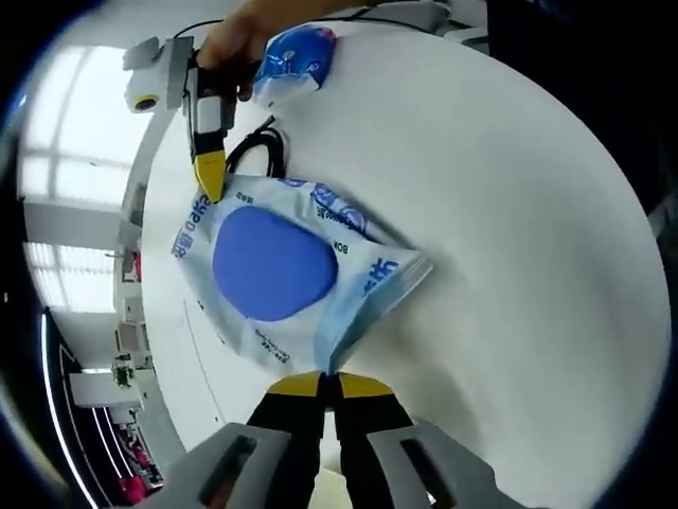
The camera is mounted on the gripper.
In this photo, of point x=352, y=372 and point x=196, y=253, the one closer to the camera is point x=352, y=372.
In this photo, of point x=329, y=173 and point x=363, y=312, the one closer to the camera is point x=363, y=312.
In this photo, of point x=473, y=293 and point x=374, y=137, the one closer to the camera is point x=473, y=293.
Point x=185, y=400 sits 38.7cm from the camera.
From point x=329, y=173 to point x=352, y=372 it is 16.4cm.
